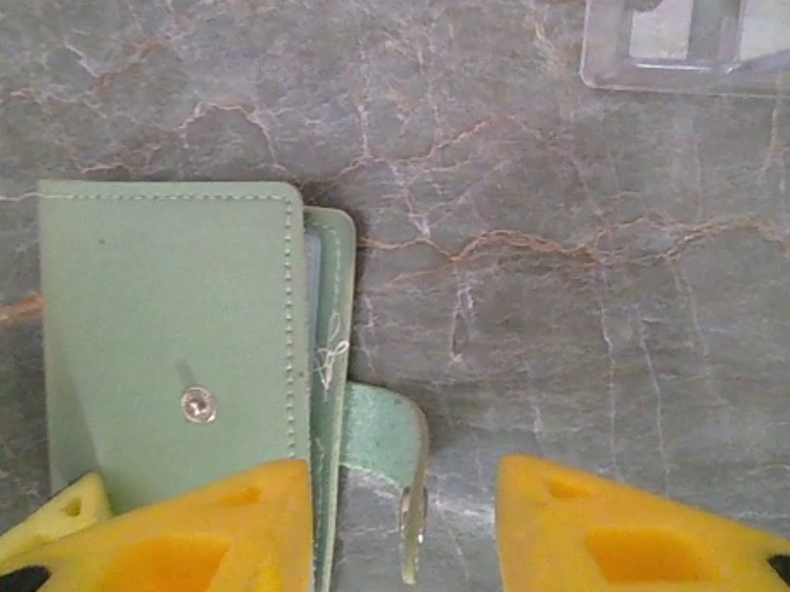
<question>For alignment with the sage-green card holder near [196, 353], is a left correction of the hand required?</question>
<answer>yes</answer>
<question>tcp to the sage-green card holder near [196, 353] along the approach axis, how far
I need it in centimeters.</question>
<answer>The along-axis distance from the fingertips to the sage-green card holder near [196, 353] works out to 5.9 centimeters.</answer>
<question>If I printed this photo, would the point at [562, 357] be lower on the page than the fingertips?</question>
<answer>No.</answer>
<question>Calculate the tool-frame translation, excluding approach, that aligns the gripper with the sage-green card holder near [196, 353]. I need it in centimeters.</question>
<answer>The alignment correction needed for the sage-green card holder near [196, 353] in the tool frame is 4.7 centimeters to the left and 2.1 centimeters down.</answer>
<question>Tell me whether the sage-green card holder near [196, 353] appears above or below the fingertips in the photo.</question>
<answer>In the photo, the sage-green card holder near [196, 353] is above the fingertips.</answer>
